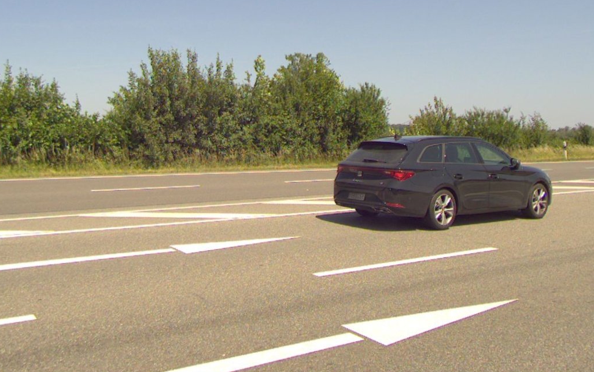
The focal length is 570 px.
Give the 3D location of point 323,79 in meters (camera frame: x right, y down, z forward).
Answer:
(1.25, -5.00, 27.71)

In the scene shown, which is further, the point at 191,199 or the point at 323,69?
the point at 323,69

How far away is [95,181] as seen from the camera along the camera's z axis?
14486 millimetres

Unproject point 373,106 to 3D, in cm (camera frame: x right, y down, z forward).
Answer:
(387, -397, 2973)

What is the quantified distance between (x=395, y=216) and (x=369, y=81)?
2243 centimetres

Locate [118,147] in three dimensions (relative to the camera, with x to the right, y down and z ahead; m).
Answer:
(-6.90, -1.39, 21.33)

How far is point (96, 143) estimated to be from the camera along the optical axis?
2092cm

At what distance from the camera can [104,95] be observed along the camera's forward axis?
23.1 meters

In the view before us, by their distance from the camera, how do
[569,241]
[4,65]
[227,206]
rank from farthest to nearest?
[4,65]
[227,206]
[569,241]

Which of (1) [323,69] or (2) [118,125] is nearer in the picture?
(2) [118,125]

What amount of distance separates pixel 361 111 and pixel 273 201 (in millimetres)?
18207

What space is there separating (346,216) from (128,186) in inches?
234

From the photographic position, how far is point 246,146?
24214mm

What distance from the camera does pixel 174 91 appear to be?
23271mm

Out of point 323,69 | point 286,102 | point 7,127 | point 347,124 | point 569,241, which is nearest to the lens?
point 569,241

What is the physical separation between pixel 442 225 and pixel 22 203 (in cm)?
741

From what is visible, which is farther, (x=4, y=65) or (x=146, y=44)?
(x=146, y=44)

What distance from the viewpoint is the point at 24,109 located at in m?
20.1

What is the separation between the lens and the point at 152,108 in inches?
881

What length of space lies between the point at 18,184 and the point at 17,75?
889cm

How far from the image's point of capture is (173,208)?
10314mm

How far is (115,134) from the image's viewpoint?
2180 centimetres

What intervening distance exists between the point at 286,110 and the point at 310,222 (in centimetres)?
1755
